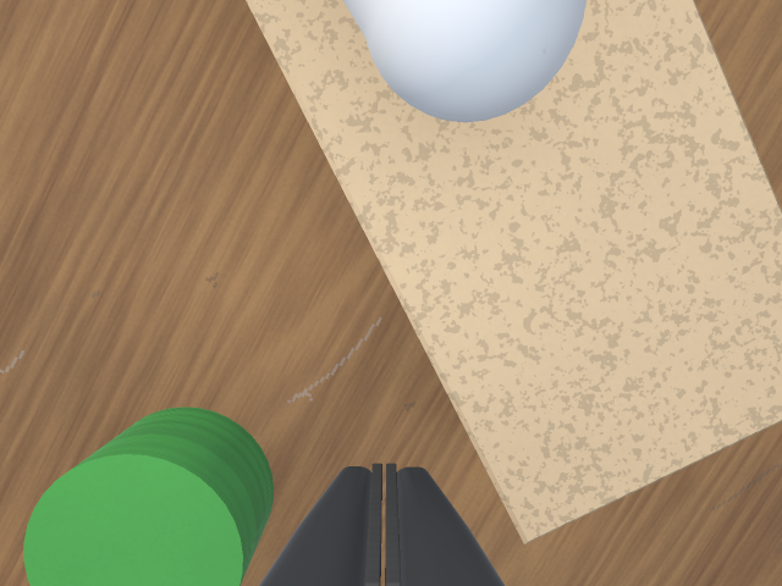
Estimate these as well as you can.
Across and up/down, how far is the box located at [567, 249] from where the TCP is pointing? Answer: Right by 2.7 cm, then up by 4.9 cm.
What is the projected distance from the fingertips to pixel [369, 247] along the approach direction? Answer: 2.4 cm.
From fingertips to the cylinder located at [155, 507], what's the distance? Answer: 4.3 cm.
distance from fingertips to pixel [211, 156]? Answer: 8.2 cm.
Is the gripper pointing at pixel [246, 374] tightly enough, meaning within 2 cm? Reply YES or NO. Answer: NO.
